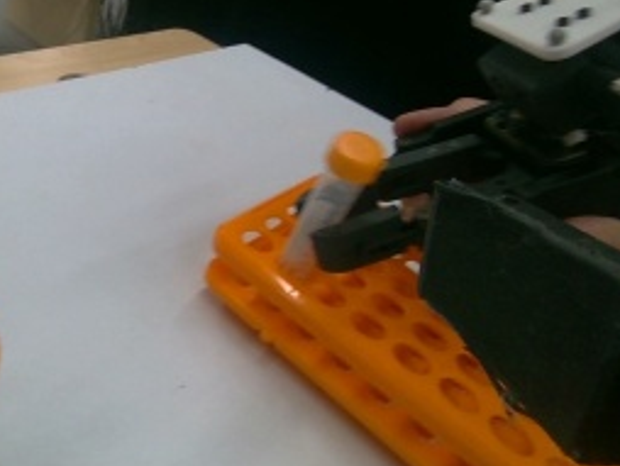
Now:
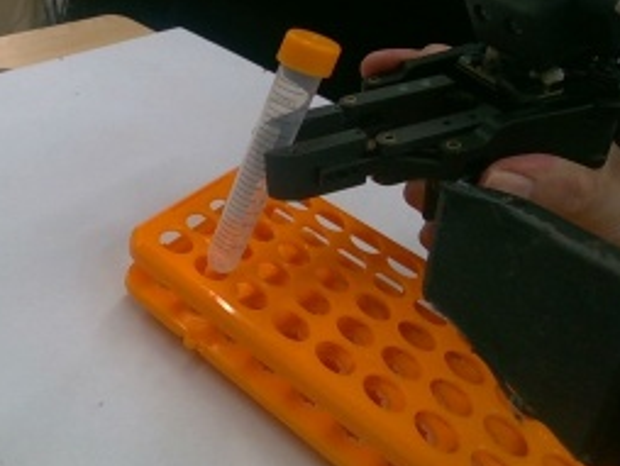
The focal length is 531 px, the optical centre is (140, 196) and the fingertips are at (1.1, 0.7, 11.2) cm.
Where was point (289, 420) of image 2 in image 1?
[361, 416]
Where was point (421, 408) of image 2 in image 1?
[494, 413]
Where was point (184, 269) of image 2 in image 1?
[265, 266]
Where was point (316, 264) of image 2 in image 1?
[390, 272]
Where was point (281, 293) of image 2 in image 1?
[358, 295]
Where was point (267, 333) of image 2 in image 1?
[345, 330]
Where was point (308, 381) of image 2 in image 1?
[384, 379]
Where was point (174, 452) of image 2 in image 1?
[251, 435]
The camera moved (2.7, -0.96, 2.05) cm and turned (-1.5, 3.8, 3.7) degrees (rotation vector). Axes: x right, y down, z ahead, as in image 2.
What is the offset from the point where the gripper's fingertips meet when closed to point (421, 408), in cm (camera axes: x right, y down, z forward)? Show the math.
Same point in image 1: (494, 413)
Lens distortion: small
Without the rotation = (494, 413) rotated by (1.5, -3.8, -3.7) degrees = (454, 368)
Shift in y = 368 - 408 = -40 px
Pixels from centre = 368 - 196 = 172 px
Depth = (focal length * move down - pixels from centre * move ahead) / shift = (531 * (-0.96) - 172 * 2.05) / (-40) = (-509.76 - 352.6) / (-40) = -862.36 / (-40) = 21.6 cm
Right of the camera ~ 11.5 cm
Down from the camera ~ 8.8 cm
From the fingertips = (right, down, depth) - fingertips = (11.5, 8.8, 21.6) - (1.1, 0.7, 11.2) = (10.4, 8.1, 10.4) cm
Is that point where the fingertips would close? no
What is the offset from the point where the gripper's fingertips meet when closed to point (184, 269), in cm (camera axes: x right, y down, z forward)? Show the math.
Same point in image 1: (265, 266)
Lens distortion: small
Without the rotation = (265, 266) rotated by (1.5, -3.8, -3.7) degrees = (232, 244)
Shift in x = 232 - 184 = 48 px
Pixels from centre = 232 - 140 = 92 px
Depth = (focal length * move right - pixels from centre * move ahead) / shift = (531 * 2.7 - 92 * 2.05) / 48 = (1433.7 - 188.6) / 48 = 1245.1 / 48 = 25.9 cm
Right of the camera = (x - centre x) * depth / focal length = (184 - 140) * 25.9 / 531 = 2.1 cm
Down from the camera = (y - centre y) * depth / focal length = (269 - 196) * 25.9 / 531 = 3.6 cm
From the fingertips = (right, down, depth) - fingertips = (2.1, 3.6, 25.9) - (1.1, 0.7, 11.2) = (1.0, 2.9, 14.7) cm
Is that point where the fingertips would close? no
